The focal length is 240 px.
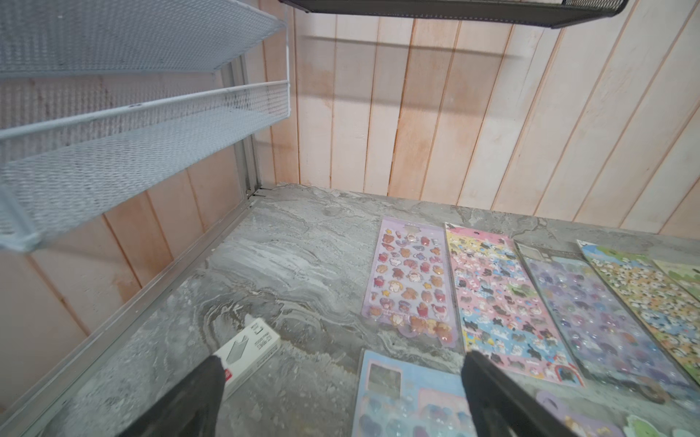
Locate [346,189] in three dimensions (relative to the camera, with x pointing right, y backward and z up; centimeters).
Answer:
(0.5, -49.7, 6.4)

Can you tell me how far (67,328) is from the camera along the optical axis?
9.66 inches

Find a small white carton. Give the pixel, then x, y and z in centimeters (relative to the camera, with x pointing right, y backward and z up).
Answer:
(250, 350), at (-7.8, -20.4, -9.9)

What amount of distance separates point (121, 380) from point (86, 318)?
12.1 centimetres

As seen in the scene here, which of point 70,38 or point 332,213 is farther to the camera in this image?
point 332,213

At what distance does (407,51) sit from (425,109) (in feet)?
0.283

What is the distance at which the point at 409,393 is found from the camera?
0.193m

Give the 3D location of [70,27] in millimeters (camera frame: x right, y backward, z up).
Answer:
(-192, -173, 130)

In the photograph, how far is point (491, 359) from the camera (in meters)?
0.218

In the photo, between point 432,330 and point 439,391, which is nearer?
point 439,391

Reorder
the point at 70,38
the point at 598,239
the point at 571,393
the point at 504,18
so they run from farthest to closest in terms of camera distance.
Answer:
the point at 598,239
the point at 504,18
the point at 571,393
the point at 70,38

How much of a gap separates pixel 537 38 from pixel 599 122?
0.161 m

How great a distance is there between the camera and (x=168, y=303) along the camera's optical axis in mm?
256

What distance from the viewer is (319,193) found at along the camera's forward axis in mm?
463

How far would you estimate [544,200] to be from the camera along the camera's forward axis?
1.459 ft

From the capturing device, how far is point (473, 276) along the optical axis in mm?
299

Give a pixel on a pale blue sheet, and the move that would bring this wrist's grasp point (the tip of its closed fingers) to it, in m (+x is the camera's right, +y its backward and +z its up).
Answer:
(401, 393), offset (0.045, -0.097, -0.075)

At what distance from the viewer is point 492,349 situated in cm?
22.6

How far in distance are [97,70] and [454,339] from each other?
392 millimetres
